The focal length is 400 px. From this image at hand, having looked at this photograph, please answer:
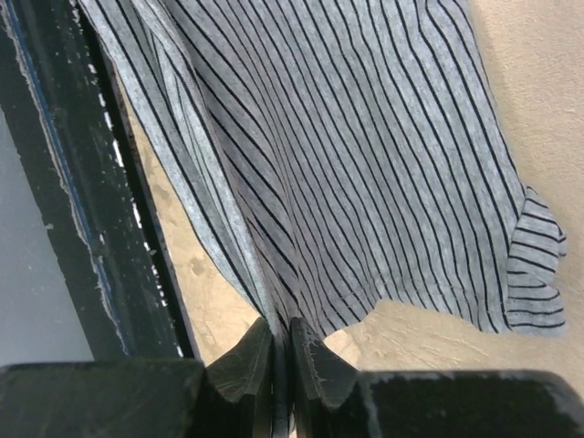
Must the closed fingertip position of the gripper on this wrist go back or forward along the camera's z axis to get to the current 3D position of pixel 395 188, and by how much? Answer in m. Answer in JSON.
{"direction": "forward", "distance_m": 0.046}

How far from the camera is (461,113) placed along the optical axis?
0.171 meters

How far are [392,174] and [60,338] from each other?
1.192ft

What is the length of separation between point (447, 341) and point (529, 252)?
67 mm

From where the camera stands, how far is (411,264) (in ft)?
0.656

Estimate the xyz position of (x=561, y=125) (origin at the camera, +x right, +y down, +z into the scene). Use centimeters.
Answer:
(11.0, -3.8, 16.1)

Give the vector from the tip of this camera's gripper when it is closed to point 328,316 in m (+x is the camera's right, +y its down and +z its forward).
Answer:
(0.024, 0.016, 0.072)

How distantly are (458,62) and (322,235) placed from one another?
0.325 ft

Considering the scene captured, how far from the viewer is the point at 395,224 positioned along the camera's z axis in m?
0.197

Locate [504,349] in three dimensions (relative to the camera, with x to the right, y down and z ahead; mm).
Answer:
(108, 67, 200)

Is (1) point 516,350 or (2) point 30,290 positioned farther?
(2) point 30,290

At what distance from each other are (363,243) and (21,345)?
0.420 m

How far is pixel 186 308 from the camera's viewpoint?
0.984 feet

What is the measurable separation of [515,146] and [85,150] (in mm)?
274

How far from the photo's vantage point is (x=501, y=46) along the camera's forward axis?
0.532 feet

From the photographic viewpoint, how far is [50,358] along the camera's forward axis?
15.97 inches

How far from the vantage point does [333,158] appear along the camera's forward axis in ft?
0.643

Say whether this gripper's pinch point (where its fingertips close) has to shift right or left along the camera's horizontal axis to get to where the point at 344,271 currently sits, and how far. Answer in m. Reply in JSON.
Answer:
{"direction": "right", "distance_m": 0.031}

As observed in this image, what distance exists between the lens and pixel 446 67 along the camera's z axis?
167mm

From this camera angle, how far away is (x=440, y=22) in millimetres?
164

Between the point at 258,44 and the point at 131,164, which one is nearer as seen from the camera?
the point at 258,44

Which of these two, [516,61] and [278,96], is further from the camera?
[278,96]

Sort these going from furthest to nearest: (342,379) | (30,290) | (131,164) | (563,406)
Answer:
(30,290), (131,164), (342,379), (563,406)

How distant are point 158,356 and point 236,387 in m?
0.279

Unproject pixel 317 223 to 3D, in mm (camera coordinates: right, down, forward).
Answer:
(13, 2, 202)

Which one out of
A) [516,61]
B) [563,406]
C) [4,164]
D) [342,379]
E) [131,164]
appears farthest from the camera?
[4,164]

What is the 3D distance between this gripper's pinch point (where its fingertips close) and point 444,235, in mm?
92
